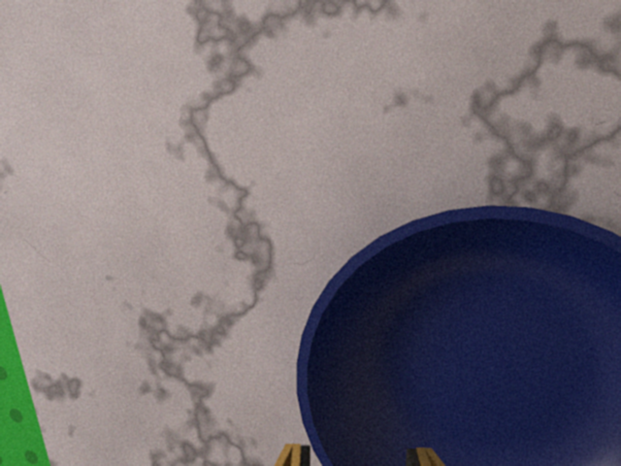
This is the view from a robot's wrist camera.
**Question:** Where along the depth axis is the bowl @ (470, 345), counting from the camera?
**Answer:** ~0.151 m

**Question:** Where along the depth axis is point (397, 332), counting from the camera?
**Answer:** ~0.156 m

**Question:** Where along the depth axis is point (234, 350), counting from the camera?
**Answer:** ~0.177 m

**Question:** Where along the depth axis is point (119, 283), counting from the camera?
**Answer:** ~0.182 m

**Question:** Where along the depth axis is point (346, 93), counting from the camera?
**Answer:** ~0.147 m

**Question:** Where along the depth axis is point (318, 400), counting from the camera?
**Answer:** ~0.151 m

